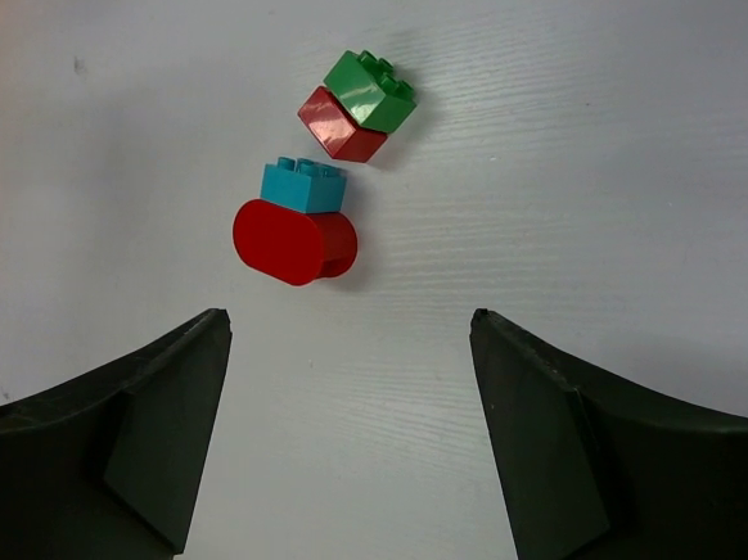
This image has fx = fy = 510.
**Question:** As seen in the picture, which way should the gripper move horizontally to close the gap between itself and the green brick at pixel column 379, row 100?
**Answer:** Right

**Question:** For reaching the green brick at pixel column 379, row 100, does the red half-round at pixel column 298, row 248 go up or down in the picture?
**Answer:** Up

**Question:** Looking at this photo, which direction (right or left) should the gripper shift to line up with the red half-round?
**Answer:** Left

